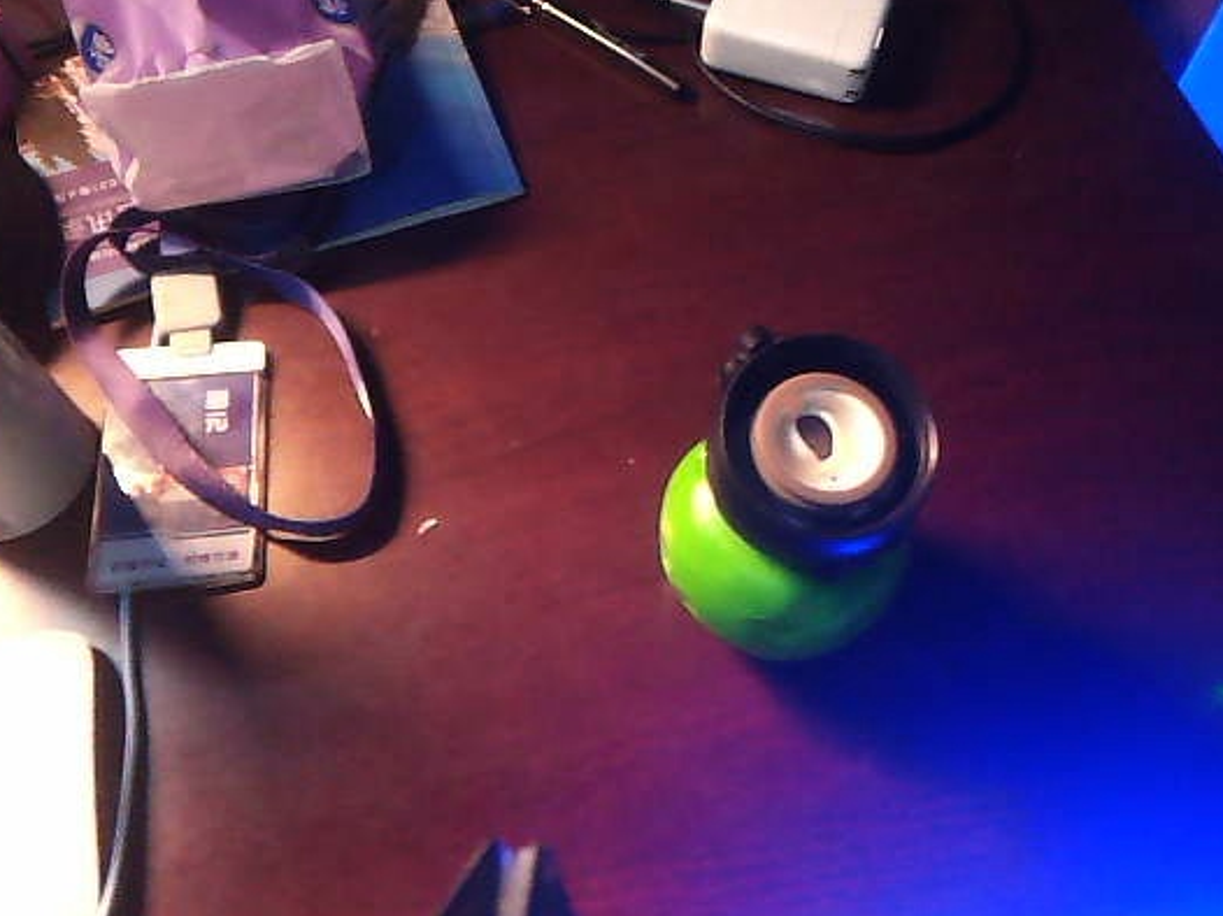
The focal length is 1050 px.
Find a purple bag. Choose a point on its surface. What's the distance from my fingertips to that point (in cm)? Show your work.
Where the fingertips would meet: pixel (514, 863), depth ≈ 9.5 cm
Purple bag: pixel (212, 8), depth ≈ 40.1 cm
Ahead = object depth − fingertip depth = 40.1 − 9.5 = 30.6 cm
Right of the fingertips ≈ -14.4 cm
Down from the fingertips ≈ -20.1 cm
Distance = √(ahead² + right² + down²) = √(30.6² + (-14.4)² + (-20.1)²) = 39.3 cm
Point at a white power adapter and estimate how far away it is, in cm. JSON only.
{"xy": [796, 17], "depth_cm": 48.7}
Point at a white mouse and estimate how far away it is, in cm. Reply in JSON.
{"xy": [5, 814], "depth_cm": 34.0}
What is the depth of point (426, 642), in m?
0.380
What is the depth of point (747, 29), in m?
0.484
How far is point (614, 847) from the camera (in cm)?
34.6
